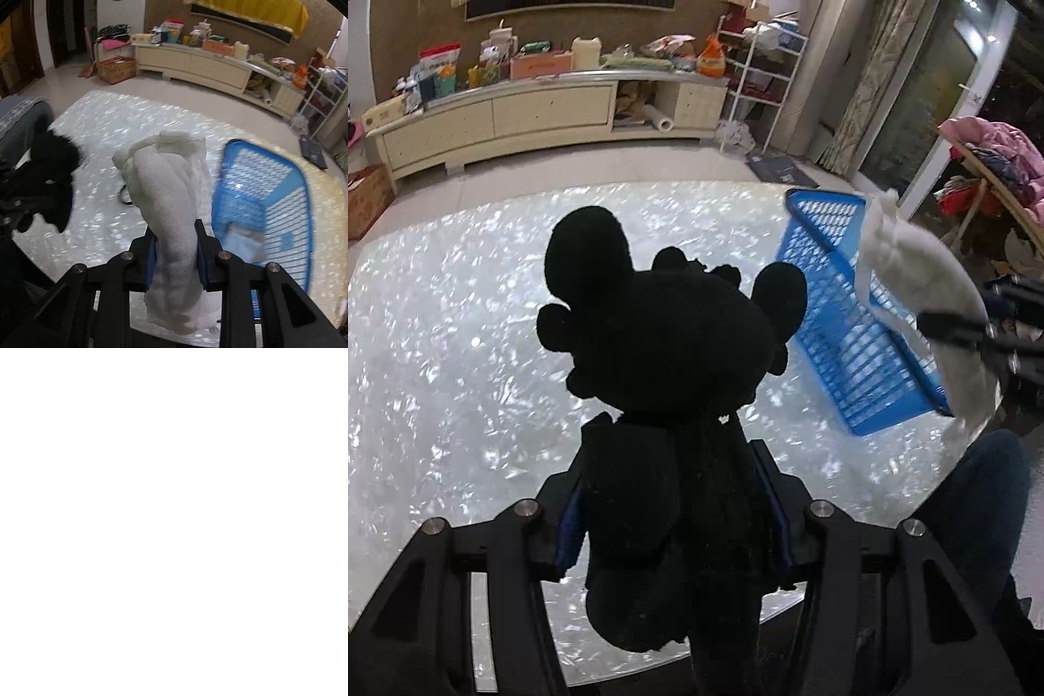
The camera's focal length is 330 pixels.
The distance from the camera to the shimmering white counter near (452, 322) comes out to 0.281m.
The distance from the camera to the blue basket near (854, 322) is 0.263m.
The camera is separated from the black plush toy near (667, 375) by 0.090m.
